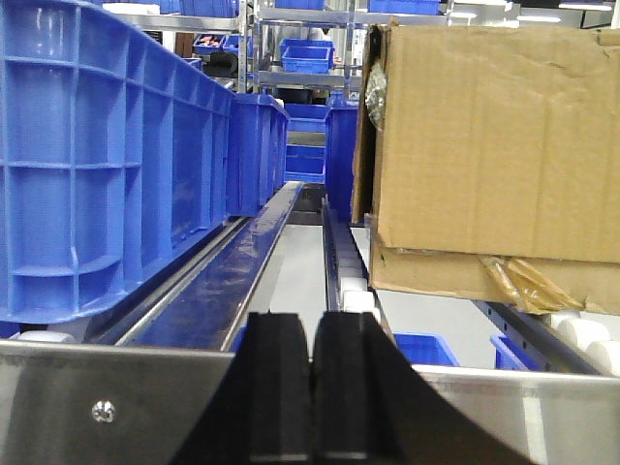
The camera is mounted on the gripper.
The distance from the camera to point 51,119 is 24.1 cm.
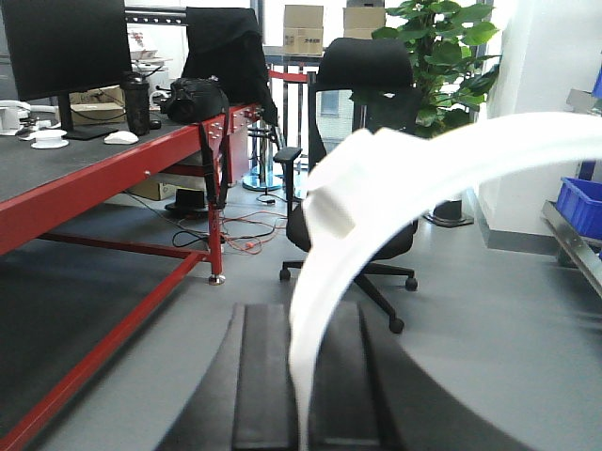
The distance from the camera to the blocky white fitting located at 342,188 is 8.9 cm.
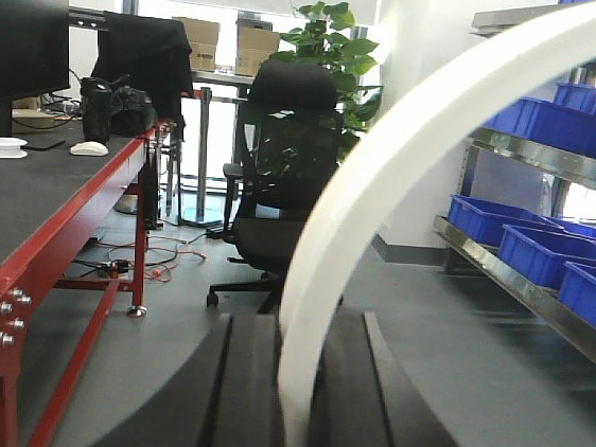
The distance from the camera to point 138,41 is 256.6 cm.
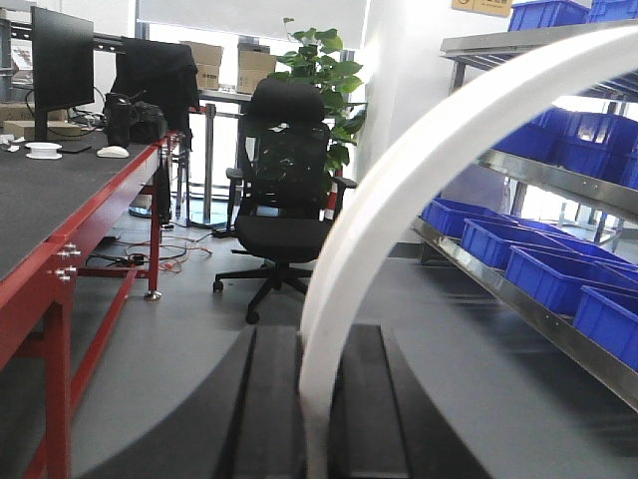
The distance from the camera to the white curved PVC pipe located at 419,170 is 7.8 cm.
